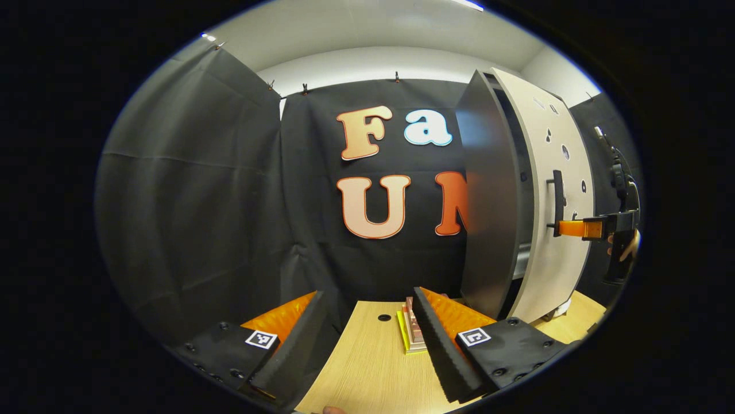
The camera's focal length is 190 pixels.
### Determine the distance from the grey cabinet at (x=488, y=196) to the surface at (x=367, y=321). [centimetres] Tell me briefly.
Estimated: 72.8 centimetres.

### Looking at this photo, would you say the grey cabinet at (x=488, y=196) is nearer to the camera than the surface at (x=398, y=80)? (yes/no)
yes

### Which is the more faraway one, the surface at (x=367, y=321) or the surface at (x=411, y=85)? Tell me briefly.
My answer is the surface at (x=411, y=85).

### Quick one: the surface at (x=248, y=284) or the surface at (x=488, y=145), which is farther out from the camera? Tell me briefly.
The surface at (x=248, y=284) is further away.

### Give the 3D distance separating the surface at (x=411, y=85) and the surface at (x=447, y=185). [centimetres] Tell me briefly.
It's about 70.9 centimetres.

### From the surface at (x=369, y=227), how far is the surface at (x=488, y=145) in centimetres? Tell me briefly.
Approximately 63.7 centimetres.

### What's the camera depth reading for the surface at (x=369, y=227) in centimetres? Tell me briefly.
I'd say 85.8 centimetres.

